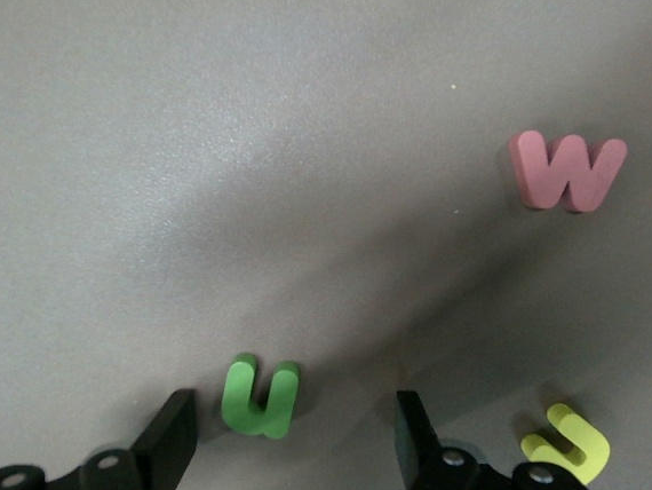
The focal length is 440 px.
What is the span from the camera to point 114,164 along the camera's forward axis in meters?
0.14

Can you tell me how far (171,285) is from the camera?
144 millimetres

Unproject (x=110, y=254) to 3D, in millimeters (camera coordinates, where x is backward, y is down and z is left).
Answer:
(-141, 3, 69)

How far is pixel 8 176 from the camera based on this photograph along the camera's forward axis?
0.14 metres

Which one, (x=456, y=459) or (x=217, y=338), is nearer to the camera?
(x=456, y=459)

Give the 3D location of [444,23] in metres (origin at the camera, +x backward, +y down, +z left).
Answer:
(-0.139, -0.070, -0.037)

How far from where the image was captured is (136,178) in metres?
0.14

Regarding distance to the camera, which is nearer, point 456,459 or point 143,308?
point 456,459

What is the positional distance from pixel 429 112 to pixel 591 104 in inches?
2.13

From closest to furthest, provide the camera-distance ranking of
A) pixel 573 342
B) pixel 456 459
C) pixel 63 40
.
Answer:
pixel 456 459
pixel 63 40
pixel 573 342

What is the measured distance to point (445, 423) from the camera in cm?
15.4

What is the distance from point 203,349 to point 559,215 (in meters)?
0.13

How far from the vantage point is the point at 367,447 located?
0.505 ft

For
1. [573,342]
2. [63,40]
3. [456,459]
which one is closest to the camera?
[456,459]

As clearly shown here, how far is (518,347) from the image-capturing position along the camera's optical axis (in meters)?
0.15

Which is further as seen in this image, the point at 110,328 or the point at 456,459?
the point at 110,328

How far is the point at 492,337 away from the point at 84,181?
0.14 metres

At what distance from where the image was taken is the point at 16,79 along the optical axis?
134 millimetres

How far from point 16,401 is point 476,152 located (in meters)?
0.17

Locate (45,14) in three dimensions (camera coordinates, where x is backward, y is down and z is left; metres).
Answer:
(-0.132, -0.070, 0.085)

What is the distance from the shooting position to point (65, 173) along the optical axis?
0.451ft

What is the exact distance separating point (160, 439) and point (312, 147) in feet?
0.32
